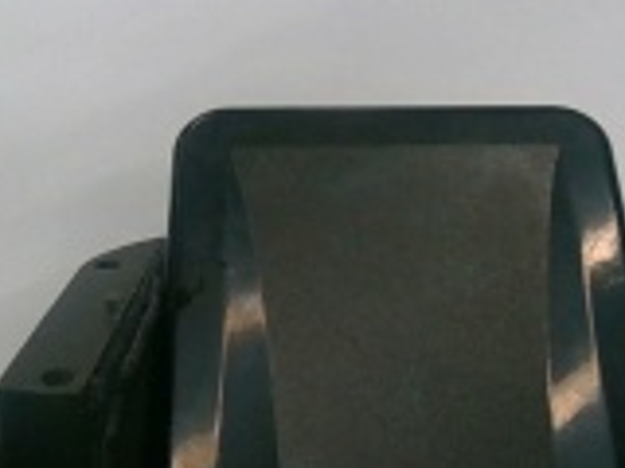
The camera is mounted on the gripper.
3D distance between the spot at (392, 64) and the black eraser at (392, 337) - 8 cm
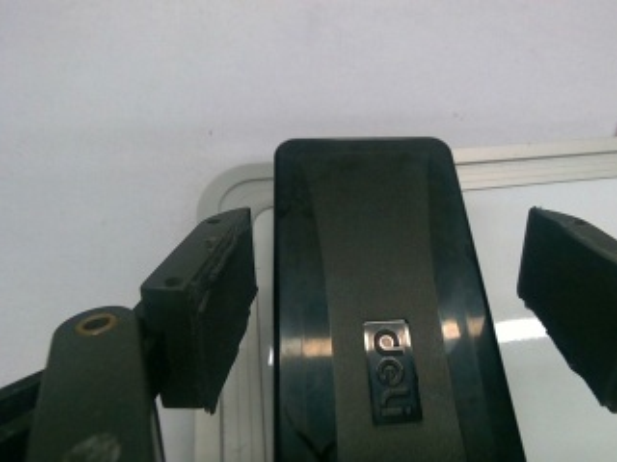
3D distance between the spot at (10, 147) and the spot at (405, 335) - 16 cm
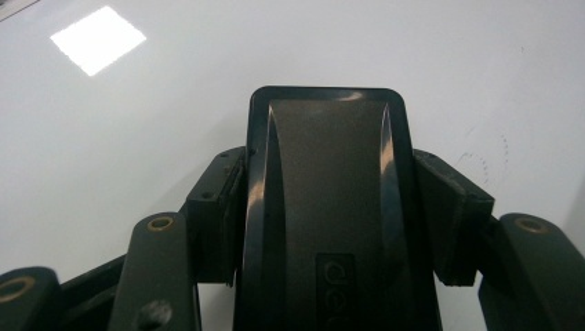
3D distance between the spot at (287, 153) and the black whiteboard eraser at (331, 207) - 2 cm
